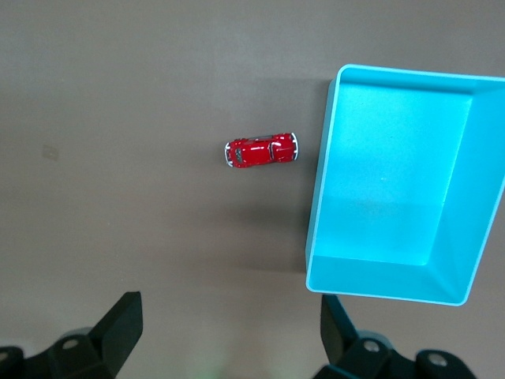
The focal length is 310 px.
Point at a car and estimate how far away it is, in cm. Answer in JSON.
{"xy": [245, 153], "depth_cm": 47.2}
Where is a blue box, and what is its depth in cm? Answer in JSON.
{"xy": [409, 189], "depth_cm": 51.3}
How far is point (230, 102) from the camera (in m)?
0.488
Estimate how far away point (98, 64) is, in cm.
48.0
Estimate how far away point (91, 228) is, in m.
0.556
